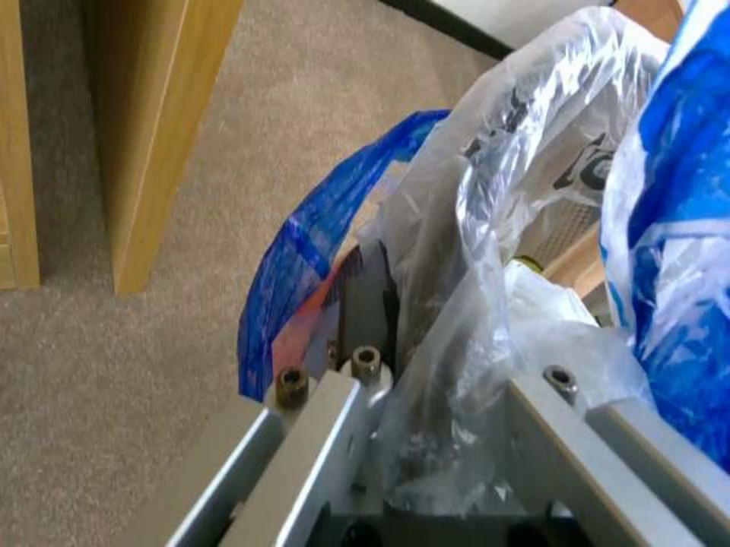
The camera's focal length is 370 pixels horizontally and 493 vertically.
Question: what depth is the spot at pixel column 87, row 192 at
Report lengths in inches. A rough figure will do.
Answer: 17 in.

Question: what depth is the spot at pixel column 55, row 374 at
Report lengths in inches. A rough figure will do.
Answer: 13 in.

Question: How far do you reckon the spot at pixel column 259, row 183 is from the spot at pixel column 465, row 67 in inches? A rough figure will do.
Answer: 29 in.

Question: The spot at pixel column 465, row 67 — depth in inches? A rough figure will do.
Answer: 40 in.

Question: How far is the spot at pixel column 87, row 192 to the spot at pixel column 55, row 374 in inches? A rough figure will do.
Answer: 7 in.

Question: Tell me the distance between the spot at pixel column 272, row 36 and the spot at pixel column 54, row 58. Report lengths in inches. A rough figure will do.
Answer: 12 in.

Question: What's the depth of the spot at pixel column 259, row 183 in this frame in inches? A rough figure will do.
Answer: 20 in.

